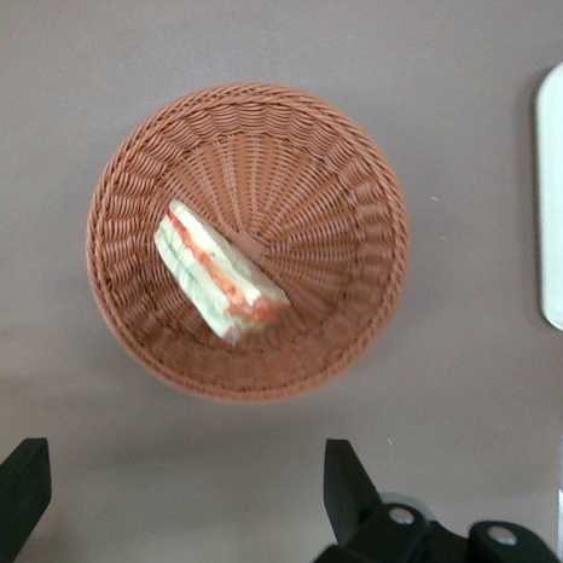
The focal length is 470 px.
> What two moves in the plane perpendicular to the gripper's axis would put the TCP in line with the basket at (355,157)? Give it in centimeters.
right by 12.8 centimeters / up by 13.1 centimeters
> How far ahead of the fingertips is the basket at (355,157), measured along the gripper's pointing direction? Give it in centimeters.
about 27.1 centimeters
